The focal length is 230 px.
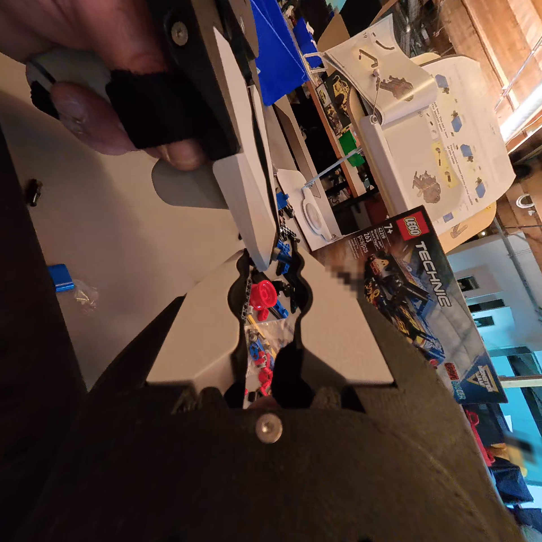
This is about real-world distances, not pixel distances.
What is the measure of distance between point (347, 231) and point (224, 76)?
1.535m

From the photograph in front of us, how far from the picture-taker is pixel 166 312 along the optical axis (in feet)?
0.275

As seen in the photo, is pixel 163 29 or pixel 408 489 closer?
pixel 408 489

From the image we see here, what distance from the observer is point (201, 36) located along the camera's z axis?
7.1cm

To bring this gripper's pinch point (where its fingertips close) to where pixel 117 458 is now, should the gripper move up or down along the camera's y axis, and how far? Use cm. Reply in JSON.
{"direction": "down", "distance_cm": 5.2}

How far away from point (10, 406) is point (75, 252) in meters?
0.084

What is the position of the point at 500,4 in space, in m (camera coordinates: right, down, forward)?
(3.956, -4.610, 3.927)

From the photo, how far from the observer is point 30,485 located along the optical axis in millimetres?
87

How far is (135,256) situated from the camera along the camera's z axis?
0.552 feet

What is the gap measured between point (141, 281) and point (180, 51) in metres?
0.137

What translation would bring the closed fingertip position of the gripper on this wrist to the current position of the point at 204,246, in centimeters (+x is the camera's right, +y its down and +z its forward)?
(-6.7, -1.0, 7.5)

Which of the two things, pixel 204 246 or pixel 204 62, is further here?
pixel 204 246

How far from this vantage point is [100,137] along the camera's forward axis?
0.107 metres

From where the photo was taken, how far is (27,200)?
0.420 feet

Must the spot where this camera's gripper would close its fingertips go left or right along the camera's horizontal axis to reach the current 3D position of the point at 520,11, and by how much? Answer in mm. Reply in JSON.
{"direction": "right", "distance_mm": 3805}

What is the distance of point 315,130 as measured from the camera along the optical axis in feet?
5.842

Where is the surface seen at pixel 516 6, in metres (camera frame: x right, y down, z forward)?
(3.804, -4.106, 3.528)

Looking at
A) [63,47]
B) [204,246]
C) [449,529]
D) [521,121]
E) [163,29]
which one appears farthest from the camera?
[521,121]

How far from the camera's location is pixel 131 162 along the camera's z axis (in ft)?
0.631

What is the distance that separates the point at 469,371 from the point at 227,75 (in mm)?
390

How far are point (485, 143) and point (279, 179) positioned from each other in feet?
1.356

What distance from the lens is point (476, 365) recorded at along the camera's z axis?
28.2 cm

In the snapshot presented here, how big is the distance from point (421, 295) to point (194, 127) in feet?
1.067

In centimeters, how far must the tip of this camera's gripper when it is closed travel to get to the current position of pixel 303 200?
38.6

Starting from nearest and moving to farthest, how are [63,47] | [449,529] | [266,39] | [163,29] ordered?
1. [449,529]
2. [163,29]
3. [63,47]
4. [266,39]

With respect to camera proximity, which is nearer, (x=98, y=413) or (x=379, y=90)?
(x=98, y=413)

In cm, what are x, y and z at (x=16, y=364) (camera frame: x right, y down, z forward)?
(-10.5, 3.8, 9.4)
